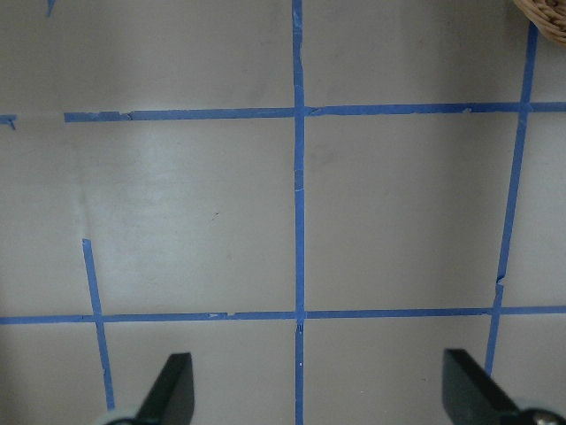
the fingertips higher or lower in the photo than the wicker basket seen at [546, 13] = Lower.
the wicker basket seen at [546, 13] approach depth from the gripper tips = 20 cm.
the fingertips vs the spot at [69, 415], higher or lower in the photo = Higher.
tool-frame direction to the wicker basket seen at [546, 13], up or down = Up.
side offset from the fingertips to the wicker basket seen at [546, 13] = 20 cm right.
